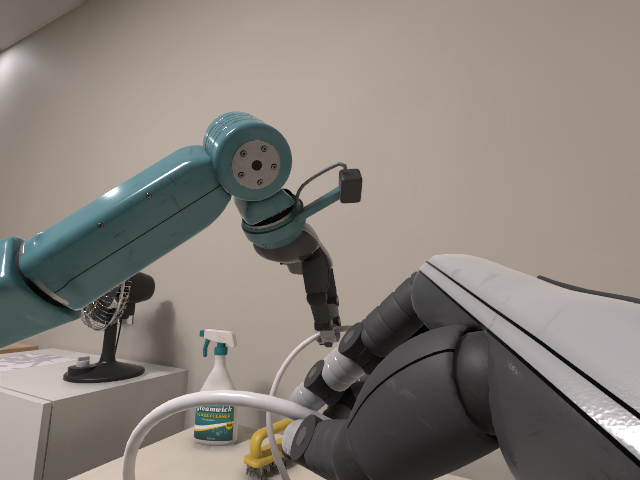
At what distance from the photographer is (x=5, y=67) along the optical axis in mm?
2178

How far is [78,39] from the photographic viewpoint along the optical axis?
1818 millimetres

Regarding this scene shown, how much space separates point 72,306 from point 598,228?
89.6cm

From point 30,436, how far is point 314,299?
2.828 ft

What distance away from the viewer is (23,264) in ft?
0.834

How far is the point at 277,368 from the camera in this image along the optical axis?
1011mm

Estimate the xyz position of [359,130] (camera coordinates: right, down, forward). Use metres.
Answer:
(0.114, -0.315, 1.007)

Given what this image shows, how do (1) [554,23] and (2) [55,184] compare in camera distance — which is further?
(2) [55,184]

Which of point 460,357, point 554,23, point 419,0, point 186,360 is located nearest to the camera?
point 460,357

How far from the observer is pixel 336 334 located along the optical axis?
407 millimetres

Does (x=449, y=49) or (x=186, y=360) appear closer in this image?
(x=449, y=49)

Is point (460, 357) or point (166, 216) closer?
point (460, 357)

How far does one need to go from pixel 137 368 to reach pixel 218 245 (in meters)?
0.446

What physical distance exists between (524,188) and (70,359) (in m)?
1.560

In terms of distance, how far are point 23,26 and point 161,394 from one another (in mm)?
2319

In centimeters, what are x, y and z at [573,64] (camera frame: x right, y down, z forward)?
(57.1, -39.6, 78.9)

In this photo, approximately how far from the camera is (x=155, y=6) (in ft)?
5.093

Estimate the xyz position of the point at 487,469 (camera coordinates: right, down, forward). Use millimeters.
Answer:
(358, 491, 748)

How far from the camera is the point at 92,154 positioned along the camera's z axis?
5.255 ft

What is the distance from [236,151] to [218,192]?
0.124 ft

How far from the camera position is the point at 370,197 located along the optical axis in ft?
3.152

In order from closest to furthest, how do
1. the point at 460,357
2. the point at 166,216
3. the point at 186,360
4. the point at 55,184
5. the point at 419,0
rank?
the point at 460,357
the point at 166,216
the point at 419,0
the point at 186,360
the point at 55,184

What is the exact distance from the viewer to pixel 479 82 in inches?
34.48
